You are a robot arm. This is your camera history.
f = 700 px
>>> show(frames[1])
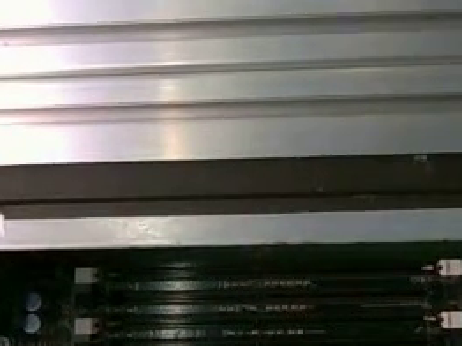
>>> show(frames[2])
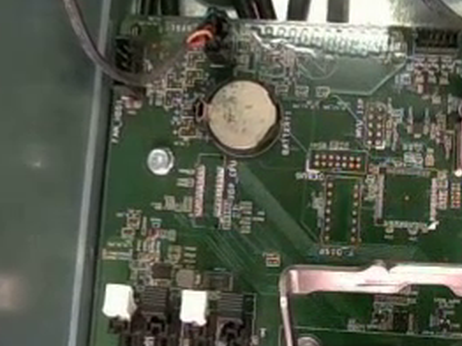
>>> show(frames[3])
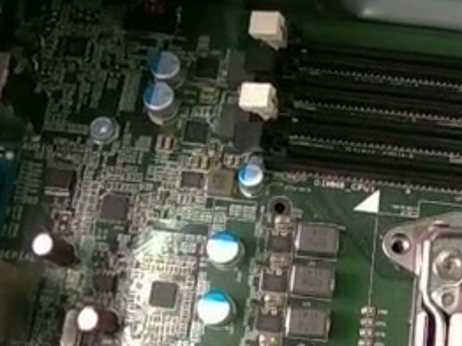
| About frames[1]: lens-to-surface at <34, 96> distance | 35 centimeters |
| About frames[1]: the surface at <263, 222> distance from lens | 15 centimeters |
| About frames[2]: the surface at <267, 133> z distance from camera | 20 centimeters |
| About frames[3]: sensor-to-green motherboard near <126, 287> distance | 18 centimeters |
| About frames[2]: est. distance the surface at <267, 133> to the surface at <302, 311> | 5 centimeters |
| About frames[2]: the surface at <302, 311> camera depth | 20 centimeters |
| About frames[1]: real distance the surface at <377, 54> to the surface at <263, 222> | 19 centimeters |
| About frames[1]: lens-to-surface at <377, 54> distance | 32 centimeters |
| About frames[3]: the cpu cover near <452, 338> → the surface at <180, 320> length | 7 centimeters |
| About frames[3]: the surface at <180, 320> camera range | 18 centimeters |
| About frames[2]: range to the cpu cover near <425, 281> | 18 centimeters |
